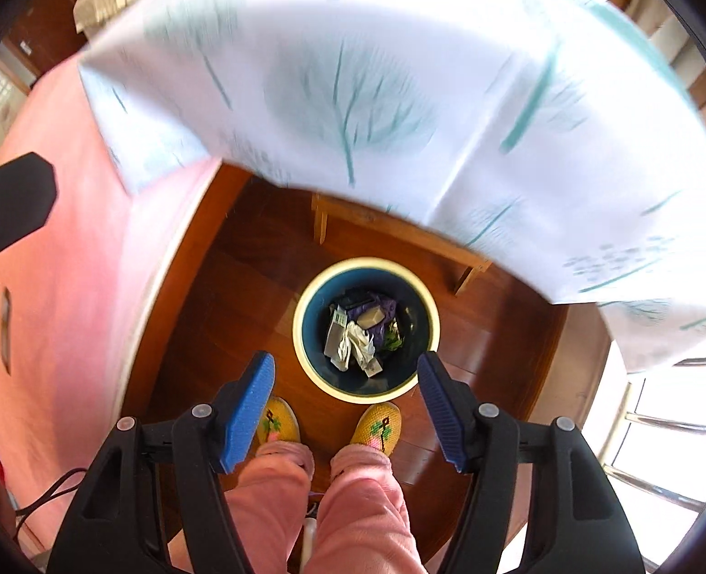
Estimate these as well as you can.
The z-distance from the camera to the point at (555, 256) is 157 millimeters.
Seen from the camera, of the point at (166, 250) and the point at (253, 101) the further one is the point at (166, 250).
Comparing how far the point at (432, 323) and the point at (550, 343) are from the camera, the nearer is the point at (432, 323).
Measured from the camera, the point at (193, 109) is 144 millimeters away.
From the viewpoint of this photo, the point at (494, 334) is 689 millimeters away.
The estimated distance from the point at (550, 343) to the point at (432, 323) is 465 millimeters.
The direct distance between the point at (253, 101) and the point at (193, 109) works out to 60 millimeters.
